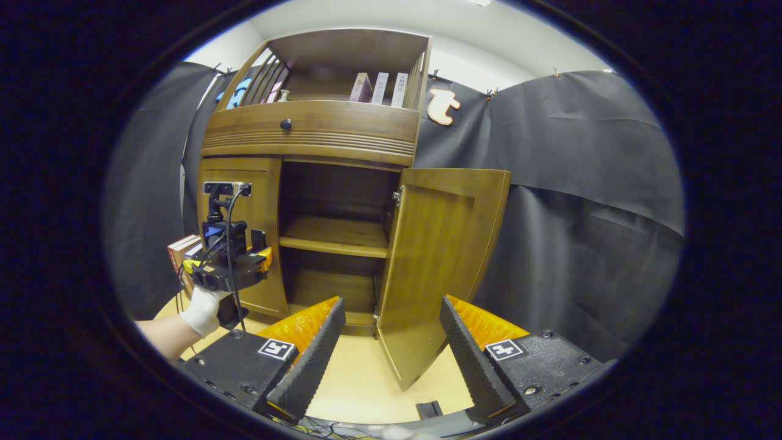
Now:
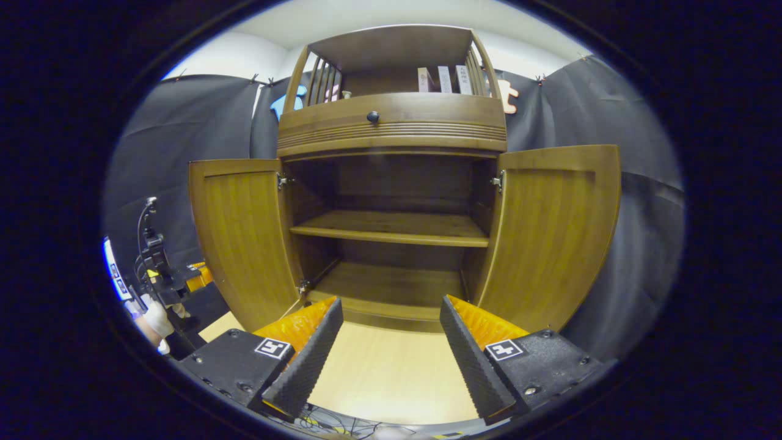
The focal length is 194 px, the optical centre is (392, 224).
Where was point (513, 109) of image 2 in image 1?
[449, 120]
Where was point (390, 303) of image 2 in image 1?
[301, 306]
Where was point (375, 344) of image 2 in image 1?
hidden
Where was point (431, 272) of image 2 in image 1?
[344, 276]
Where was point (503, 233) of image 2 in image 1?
[397, 247]
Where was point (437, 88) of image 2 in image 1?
[370, 95]
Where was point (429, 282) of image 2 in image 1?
[344, 286]
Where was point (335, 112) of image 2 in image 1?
[256, 116]
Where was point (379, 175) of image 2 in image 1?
[298, 178]
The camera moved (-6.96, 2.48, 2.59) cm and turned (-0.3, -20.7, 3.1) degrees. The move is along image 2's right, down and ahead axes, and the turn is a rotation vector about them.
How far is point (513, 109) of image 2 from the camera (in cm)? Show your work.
Same point in image 1: (449, 120)
Lens distortion: too large to triangulate
Estimated depth ≈ 72.7 cm
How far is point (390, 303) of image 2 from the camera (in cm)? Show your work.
Same point in image 1: (301, 306)
Lens distortion: too large to triangulate
Estimated depth ≈ 63.2 cm
